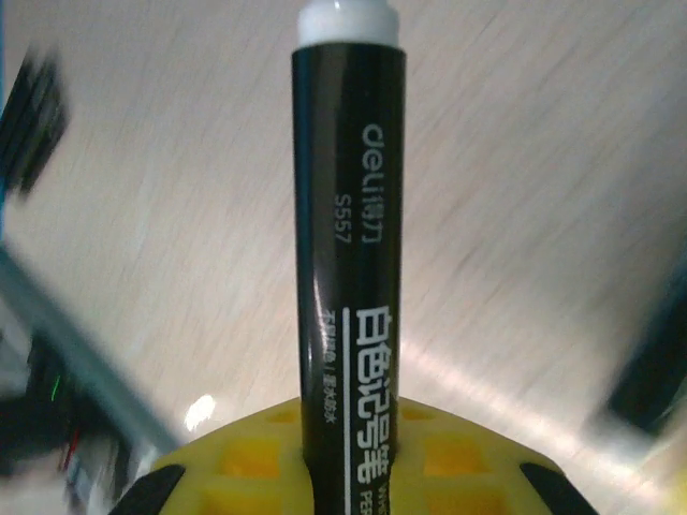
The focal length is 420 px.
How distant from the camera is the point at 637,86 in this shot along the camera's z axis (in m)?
0.109

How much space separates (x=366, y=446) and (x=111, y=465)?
388 mm

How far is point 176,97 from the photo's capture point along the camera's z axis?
0.244m

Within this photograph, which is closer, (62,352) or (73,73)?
(73,73)

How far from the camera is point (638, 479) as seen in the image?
0.116 m

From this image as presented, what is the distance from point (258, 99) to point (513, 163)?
127mm

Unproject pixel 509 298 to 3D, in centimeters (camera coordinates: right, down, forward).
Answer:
(5.3, 1.2, 13.4)

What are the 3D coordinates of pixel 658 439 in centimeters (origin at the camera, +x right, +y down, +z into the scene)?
(8.5, 4.8, 11.3)

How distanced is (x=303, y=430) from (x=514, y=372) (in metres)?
0.094

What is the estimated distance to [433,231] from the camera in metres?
0.149

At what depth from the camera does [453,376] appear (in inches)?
5.87

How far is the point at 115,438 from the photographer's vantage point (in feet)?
1.126

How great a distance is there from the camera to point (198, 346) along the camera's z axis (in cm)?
25.2

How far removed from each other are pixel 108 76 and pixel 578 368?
0.335m

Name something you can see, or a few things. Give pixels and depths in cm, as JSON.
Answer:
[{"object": "black marker pen", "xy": [346, 247], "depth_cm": 5.4}]

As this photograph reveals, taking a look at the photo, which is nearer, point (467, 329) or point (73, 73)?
point (467, 329)

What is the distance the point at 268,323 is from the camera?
0.210m
